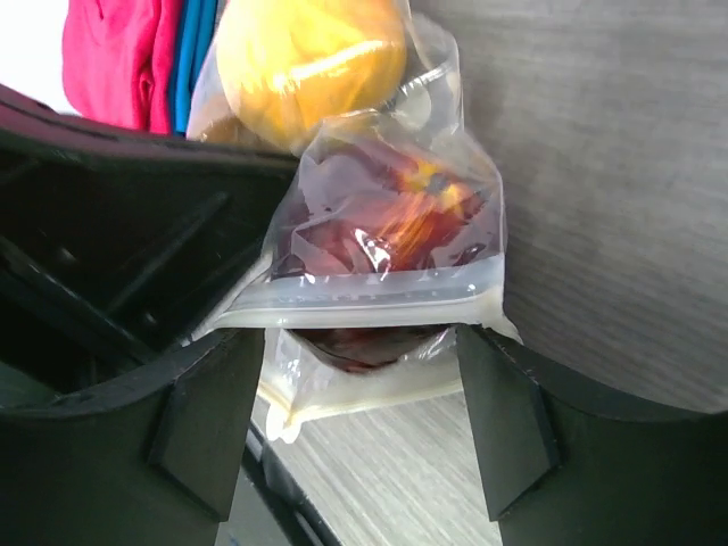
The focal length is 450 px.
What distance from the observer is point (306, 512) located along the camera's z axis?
10.33 inches

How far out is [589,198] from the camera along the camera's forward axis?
0.119 meters

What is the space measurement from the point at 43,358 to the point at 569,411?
119mm

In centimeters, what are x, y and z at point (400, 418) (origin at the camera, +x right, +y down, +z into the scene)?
(1.4, 5.9, 18.1)

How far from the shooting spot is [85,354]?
11.8 cm

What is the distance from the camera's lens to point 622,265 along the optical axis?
0.115 metres

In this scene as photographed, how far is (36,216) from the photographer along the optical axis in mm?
105

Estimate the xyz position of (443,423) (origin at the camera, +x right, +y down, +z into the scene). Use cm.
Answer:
(2.9, 5.6, 16.5)

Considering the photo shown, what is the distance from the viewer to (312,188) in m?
0.123

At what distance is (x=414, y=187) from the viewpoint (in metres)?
0.117

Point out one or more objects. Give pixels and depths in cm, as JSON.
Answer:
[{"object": "zip strip", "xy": [364, 298], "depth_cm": 10.7}]

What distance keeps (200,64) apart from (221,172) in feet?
0.607

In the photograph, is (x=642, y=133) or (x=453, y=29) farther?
(x=453, y=29)

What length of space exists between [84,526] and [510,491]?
8.1cm

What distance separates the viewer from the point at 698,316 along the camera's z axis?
4.08 inches

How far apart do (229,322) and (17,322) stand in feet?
0.159

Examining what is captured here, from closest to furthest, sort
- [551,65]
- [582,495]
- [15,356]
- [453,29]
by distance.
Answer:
[582,495], [15,356], [551,65], [453,29]

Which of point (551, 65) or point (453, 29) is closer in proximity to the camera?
point (551, 65)
